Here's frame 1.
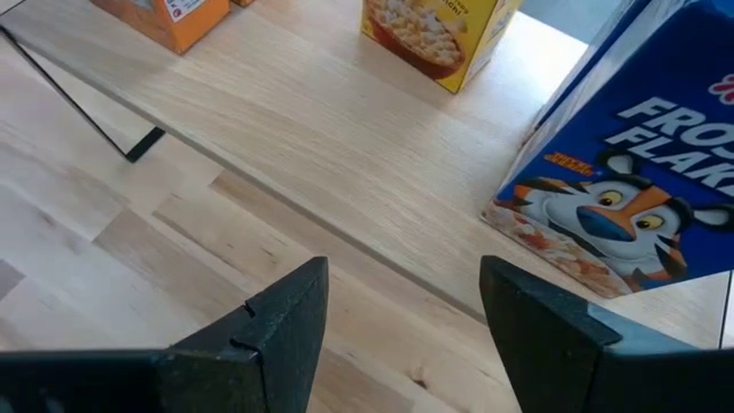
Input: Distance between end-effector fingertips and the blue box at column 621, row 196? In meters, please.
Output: Distance is 0.076 m.
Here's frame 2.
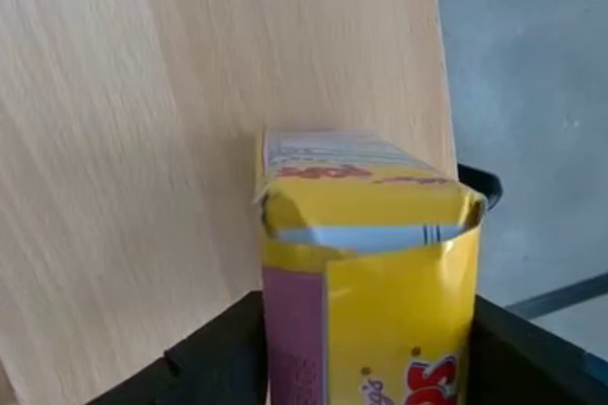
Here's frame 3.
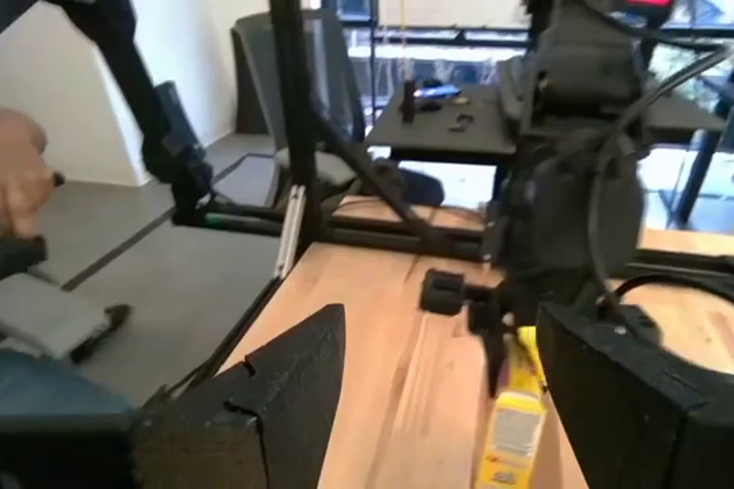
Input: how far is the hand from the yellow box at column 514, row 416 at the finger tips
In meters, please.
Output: About 0.257 m from the yellow box at column 514, row 416.
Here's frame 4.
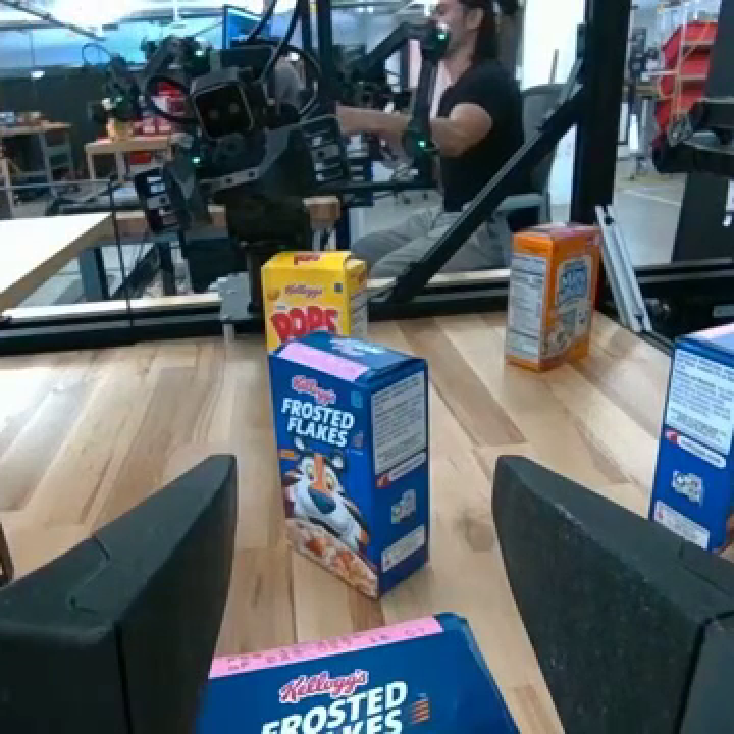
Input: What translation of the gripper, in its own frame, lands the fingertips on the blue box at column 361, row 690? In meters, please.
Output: Roughly 0.000 m to the left, 0.053 m down and 0.009 m forward.
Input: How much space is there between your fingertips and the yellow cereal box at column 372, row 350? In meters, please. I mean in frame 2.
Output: Approximately 0.027 m.
